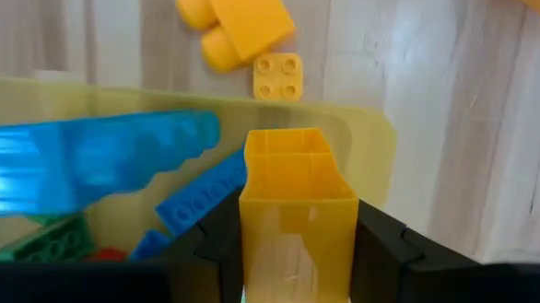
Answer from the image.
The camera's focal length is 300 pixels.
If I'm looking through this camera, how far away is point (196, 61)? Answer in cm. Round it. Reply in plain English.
In camera coordinates, point (196, 61) has a depth of 22 centimeters.
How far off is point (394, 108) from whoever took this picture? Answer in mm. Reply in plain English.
Relative to the camera, point (394, 108) sits at a depth of 210 millimeters.
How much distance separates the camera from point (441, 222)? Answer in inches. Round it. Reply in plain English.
In this image, the depth of point (441, 222) is roughly 9 inches.
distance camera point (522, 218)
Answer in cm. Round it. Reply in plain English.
Point (522, 218) is at a depth of 22 centimeters.
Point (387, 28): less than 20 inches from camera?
Yes.
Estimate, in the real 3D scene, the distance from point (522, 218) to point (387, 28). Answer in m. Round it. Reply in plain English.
The real-world distance between point (522, 218) and point (387, 28) is approximately 0.17 meters.
